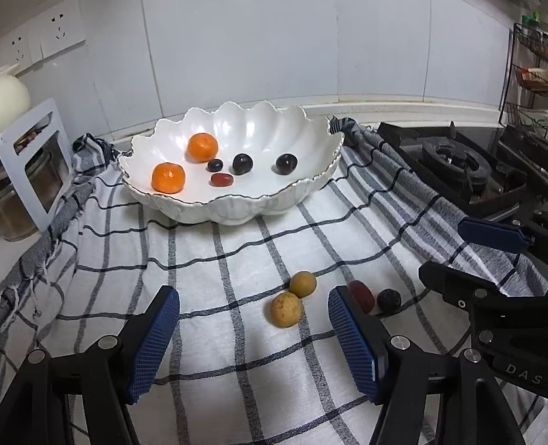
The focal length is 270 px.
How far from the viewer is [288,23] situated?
1.207ft

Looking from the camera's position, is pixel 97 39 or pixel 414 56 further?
pixel 414 56

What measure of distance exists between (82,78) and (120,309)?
0.387 m

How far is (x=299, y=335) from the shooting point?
19.7cm

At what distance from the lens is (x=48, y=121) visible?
0.297 metres

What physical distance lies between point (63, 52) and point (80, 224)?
0.990 ft

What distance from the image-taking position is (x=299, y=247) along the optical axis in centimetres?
26.9

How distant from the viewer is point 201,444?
0.426 ft

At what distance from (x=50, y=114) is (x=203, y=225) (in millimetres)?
334

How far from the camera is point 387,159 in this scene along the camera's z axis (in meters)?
0.326

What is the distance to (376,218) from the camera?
0.297 metres

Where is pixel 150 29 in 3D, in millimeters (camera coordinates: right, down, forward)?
(-190, -309, 311)

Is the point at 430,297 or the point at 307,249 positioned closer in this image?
the point at 430,297

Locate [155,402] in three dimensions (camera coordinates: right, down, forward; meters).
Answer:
(-0.084, 0.134, 0.150)

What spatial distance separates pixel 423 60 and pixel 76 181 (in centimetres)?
74.7

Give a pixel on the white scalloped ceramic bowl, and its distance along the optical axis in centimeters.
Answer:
(257, 207), 24.2 centimeters

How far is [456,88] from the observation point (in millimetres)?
535

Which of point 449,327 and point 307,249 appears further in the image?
point 307,249
